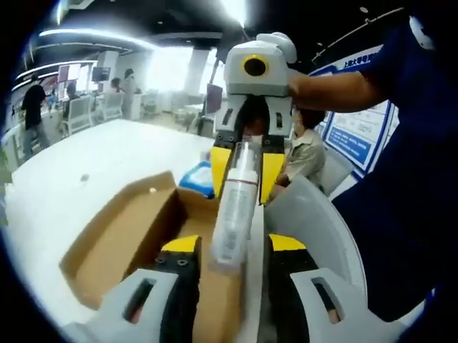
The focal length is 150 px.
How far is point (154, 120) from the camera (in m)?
3.647
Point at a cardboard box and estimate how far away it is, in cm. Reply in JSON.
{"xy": [153, 212], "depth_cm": 24.1}
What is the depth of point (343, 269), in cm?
16.1
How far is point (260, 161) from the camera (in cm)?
13.9
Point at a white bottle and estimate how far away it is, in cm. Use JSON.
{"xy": [239, 198], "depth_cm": 11.6}
